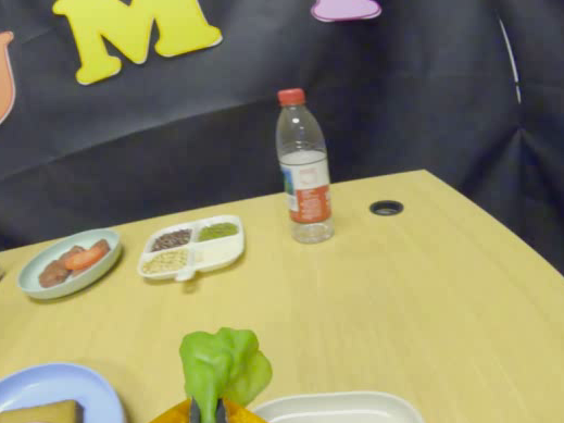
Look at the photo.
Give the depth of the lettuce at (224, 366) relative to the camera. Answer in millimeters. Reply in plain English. I'd say 140 millimeters.
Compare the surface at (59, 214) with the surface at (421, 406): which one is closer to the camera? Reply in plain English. Looks like the surface at (421, 406).
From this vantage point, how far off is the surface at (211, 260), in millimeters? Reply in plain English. Its depth is about 472 millimeters.
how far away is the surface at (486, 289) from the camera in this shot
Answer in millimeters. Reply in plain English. 337 millimeters.
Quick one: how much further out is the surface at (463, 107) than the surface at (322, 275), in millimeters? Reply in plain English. The surface at (463, 107) sits 321 millimeters further back.
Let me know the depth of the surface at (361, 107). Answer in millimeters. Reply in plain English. About 764 millimeters.
